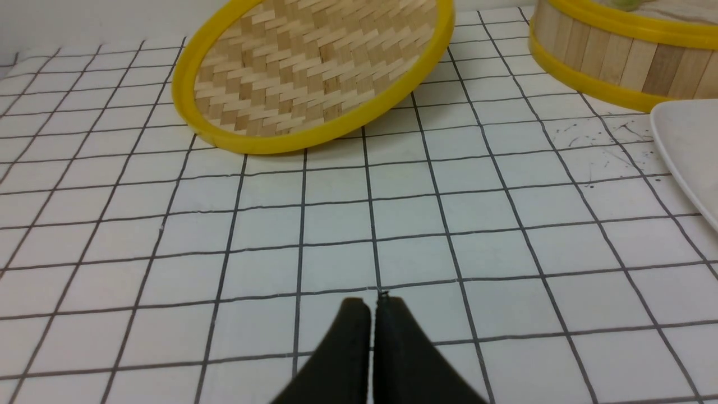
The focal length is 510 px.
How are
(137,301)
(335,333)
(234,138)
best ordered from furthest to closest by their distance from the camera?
(234,138), (137,301), (335,333)

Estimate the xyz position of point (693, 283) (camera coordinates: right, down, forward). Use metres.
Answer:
(0.187, 0.042, 0.286)

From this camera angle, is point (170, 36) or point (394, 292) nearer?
point (394, 292)

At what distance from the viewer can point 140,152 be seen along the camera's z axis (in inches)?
16.37

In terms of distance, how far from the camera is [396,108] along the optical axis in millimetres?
439

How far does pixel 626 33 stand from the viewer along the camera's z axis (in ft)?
1.279

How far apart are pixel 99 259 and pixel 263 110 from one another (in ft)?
0.579

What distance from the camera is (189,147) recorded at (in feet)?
1.365

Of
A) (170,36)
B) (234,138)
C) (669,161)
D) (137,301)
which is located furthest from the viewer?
(170,36)

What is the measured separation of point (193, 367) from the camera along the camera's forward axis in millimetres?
263

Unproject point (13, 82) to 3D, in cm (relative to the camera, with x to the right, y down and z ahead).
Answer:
(-36.3, -13.2, 53.1)

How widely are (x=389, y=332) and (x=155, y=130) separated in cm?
40.1

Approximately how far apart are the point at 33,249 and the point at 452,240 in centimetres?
27.5

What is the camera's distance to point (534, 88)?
0.453 m

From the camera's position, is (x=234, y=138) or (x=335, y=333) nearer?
(x=335, y=333)

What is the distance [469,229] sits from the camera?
327mm

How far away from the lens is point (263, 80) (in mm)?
465

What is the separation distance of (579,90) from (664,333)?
24.7cm

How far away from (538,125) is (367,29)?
179 mm

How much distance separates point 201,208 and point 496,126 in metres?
0.238

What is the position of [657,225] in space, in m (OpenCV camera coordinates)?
(0.187, 0.011, 0.321)

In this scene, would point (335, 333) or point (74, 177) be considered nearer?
point (335, 333)

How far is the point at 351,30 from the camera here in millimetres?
478
